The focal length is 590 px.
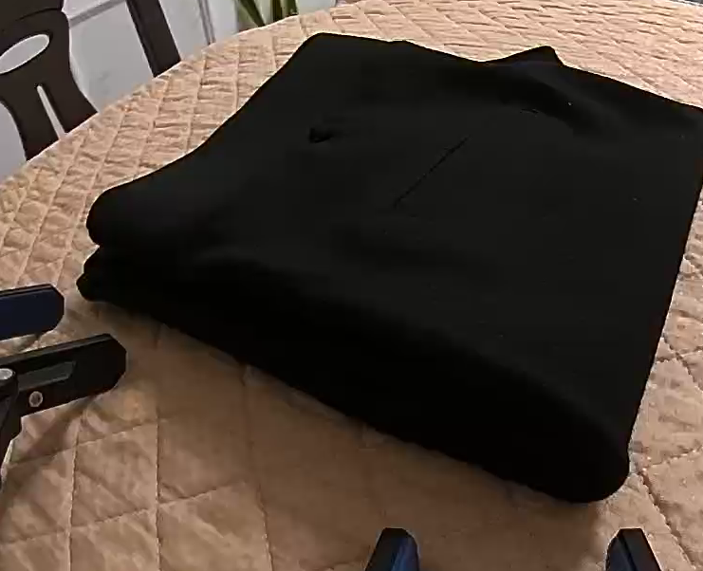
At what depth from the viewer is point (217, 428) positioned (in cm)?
16.1

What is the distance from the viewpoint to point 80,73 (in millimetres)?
1331

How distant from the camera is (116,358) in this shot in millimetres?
185

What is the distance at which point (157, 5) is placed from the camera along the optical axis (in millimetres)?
716

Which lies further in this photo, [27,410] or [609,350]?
[27,410]

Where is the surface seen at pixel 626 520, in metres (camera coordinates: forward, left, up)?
(0.113, -0.061, -0.052)

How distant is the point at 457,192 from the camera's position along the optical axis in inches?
7.19

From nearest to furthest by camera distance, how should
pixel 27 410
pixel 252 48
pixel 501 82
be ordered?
pixel 27 410 < pixel 501 82 < pixel 252 48

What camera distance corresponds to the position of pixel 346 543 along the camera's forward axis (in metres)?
0.126

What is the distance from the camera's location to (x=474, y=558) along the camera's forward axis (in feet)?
0.379

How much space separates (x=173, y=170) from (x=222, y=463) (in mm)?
128

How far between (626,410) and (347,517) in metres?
0.069

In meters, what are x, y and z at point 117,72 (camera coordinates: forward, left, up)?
(1.413, 0.649, 0.579)

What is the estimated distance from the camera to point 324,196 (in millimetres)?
192

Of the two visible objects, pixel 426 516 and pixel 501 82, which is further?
pixel 501 82

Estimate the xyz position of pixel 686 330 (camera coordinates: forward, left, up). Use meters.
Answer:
(0.153, -0.098, -0.011)

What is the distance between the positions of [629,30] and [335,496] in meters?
0.430

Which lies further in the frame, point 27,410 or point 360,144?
point 360,144

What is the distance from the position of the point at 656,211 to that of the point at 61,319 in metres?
0.225

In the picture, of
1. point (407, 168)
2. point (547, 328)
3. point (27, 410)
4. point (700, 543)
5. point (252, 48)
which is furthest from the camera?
point (252, 48)

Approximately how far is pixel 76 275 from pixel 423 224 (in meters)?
0.165

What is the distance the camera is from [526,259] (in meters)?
0.152

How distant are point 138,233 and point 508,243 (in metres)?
0.122
